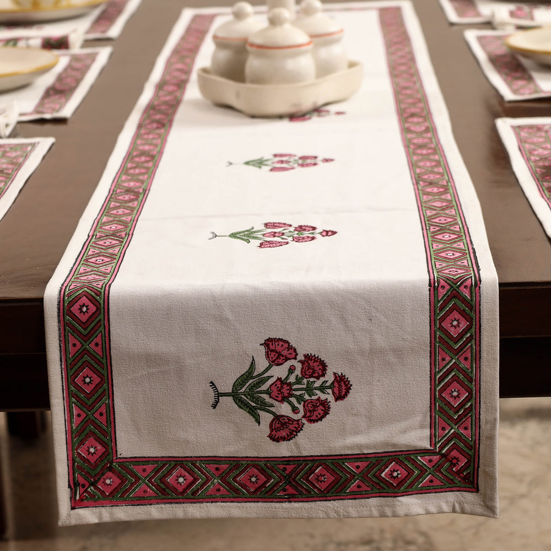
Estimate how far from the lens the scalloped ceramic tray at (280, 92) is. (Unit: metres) The depth of the scalloped ceramic tray at (280, 92) is 1.42 metres.
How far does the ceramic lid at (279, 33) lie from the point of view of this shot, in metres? Looking through the camera, the ceramic lid at (279, 33) is about 1.40 metres away.
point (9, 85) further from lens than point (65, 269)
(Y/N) Y
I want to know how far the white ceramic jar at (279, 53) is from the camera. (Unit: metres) The estimated depth of the white ceramic jar at (279, 53) from the camera is 1.40 metres.
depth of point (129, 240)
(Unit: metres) Along the camera's viewing axis, point (129, 240) is 1.16 metres out.
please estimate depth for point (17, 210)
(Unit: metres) Seen from the camera, point (17, 210) lies at a depth of 1.23 metres.
